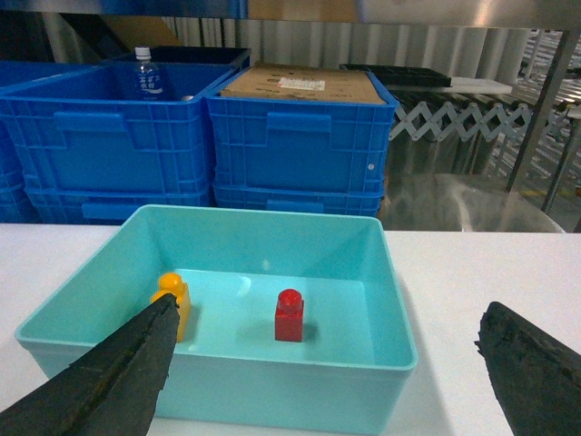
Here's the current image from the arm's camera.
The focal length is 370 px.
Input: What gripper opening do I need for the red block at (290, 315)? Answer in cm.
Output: It's about 3.1 cm across.
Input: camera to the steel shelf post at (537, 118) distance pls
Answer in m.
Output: The camera is 1.007 m from the steel shelf post at (537, 118).
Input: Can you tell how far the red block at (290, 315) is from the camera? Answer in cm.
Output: I'd estimate 38.9 cm.
